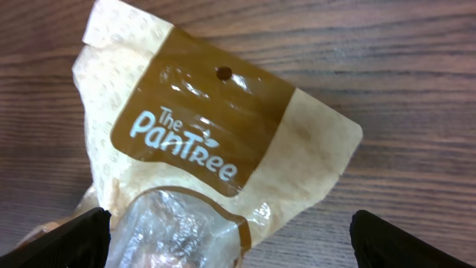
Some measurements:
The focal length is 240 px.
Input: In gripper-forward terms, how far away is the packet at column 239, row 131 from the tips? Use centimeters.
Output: About 3.5 cm, forward only.
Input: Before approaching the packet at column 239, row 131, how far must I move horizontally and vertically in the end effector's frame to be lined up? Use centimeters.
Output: It's 0.2 cm to the right and 2.3 cm up.
